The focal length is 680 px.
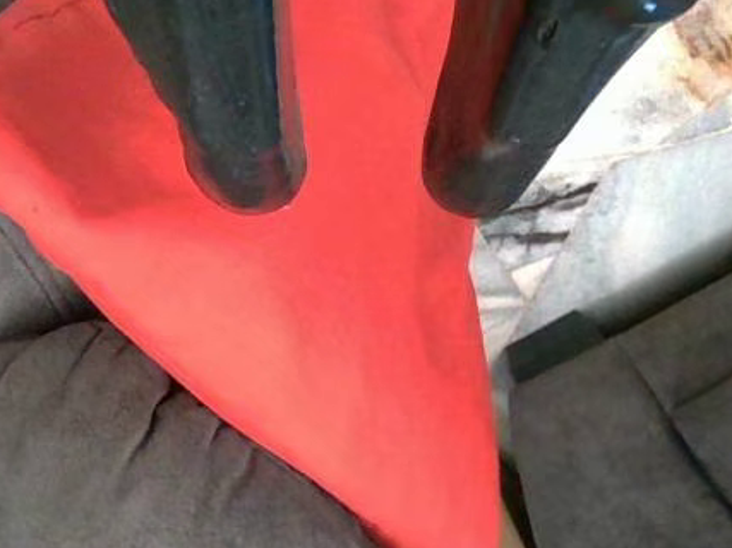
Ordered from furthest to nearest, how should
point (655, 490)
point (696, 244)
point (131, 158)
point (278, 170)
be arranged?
point (696, 244) → point (655, 490) → point (131, 158) → point (278, 170)

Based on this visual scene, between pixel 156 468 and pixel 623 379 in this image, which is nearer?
pixel 156 468

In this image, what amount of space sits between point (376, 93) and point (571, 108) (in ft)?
0.904

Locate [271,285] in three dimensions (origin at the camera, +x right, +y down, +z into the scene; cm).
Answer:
(-3.2, 0.4, 23.0)

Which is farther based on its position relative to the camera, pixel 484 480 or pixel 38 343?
pixel 484 480

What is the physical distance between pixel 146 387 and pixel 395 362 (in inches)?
3.93

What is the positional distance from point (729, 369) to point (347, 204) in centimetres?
74.8

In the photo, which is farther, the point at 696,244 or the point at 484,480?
the point at 696,244

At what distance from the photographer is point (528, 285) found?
97.2 centimetres

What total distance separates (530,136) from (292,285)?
0.170 meters

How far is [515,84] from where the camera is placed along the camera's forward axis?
0.067 m

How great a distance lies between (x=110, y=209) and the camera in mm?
193

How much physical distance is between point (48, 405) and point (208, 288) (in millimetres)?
81

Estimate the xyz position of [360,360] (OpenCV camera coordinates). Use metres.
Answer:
(-0.002, 0.034, 0.269)

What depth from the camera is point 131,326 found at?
0.213 meters

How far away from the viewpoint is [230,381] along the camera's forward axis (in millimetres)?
234

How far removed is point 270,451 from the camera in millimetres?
268

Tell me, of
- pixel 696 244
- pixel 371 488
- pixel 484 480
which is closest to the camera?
pixel 371 488

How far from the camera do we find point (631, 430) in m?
0.865

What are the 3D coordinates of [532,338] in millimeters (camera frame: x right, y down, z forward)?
(249, 96, 1032)

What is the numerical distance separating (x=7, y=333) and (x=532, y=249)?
2.462ft

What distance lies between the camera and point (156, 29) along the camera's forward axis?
2.32 inches

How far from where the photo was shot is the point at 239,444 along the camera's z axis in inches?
10.37
